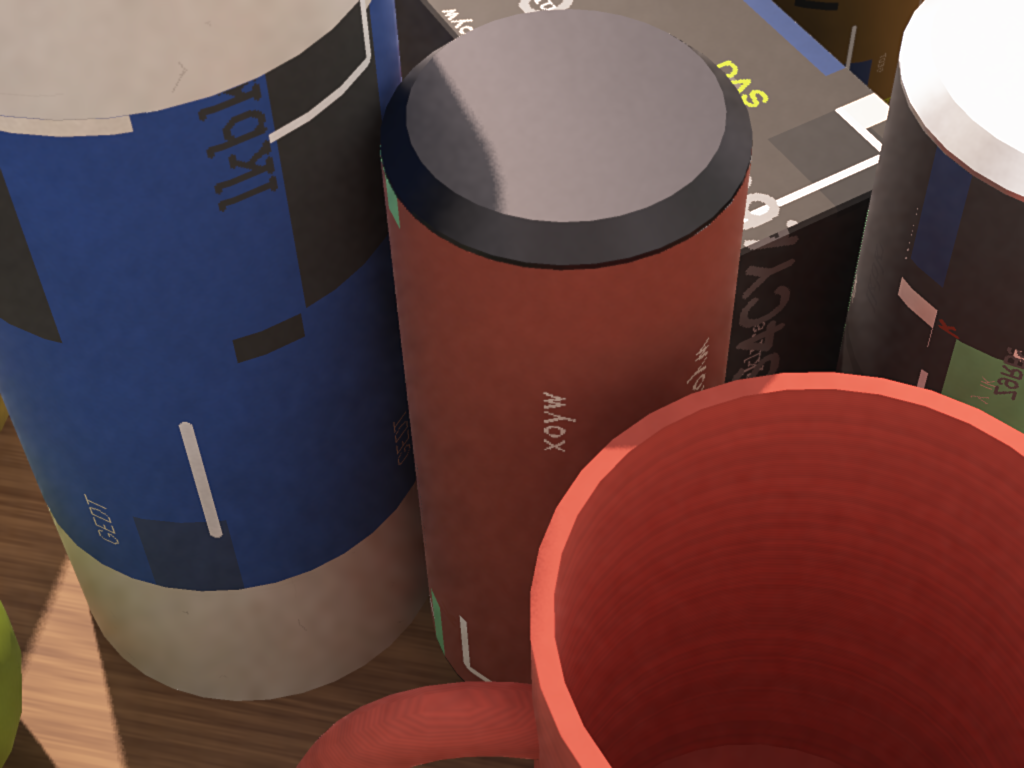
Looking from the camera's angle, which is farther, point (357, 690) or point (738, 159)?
point (357, 690)

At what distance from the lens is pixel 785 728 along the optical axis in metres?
0.304

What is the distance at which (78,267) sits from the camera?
0.752ft

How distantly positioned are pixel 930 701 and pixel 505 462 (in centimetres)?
8.4

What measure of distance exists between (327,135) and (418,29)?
137 mm

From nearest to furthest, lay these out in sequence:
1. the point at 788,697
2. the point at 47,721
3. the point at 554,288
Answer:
the point at 554,288 < the point at 788,697 < the point at 47,721

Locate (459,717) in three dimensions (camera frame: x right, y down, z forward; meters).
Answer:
(-0.007, 0.043, 0.214)

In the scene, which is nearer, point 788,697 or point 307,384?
point 307,384

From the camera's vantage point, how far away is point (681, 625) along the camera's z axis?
27.2 cm

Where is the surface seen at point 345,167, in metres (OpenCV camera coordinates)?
(-0.024, -0.031, 0.236)

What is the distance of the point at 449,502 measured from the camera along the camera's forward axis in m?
0.274

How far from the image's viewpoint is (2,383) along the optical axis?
270mm

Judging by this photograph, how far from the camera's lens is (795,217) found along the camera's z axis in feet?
1.003

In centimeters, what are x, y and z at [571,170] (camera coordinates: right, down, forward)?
(0.8, -2.9, 22.3)

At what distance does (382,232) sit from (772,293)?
9.2cm

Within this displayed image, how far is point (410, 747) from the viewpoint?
0.215 m

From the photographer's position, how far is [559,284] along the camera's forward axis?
220mm

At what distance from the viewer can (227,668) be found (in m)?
0.314

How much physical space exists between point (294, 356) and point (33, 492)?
0.422 feet

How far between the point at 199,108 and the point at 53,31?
0.021 metres

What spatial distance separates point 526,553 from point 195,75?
0.335ft

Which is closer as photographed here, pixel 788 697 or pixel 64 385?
pixel 64 385

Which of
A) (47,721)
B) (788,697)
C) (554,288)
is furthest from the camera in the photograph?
(47,721)
